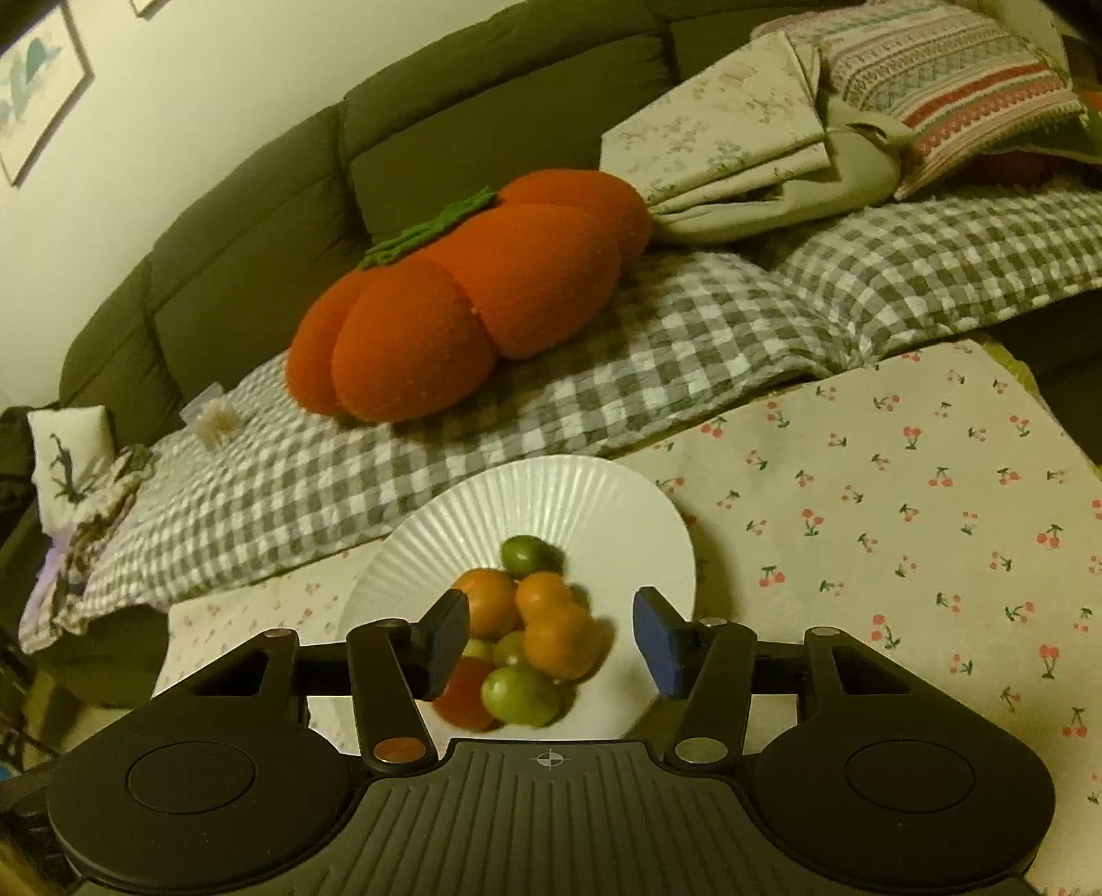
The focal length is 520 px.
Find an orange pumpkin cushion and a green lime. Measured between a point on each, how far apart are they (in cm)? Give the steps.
Orange pumpkin cushion: pixel (411, 349), depth ≈ 33.9 cm
Green lime: pixel (525, 555), depth ≈ 28.5 cm
Difference in the image plane ≈ 15.5 cm
Depth difference = 33.9 - 28.5 = 5.4 cm
Total distance = sqrt(difference in the image plane^2 + depth difference^2) = sqrt(15.5^2 + 5.4^2) = 16.4 cm
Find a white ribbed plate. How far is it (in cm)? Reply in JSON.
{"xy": [621, 536], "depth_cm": 27.3}
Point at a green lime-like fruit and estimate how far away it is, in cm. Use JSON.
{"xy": [518, 695], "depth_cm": 20.6}
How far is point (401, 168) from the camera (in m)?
0.73
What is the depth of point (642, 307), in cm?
39.7
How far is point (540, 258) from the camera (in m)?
0.33
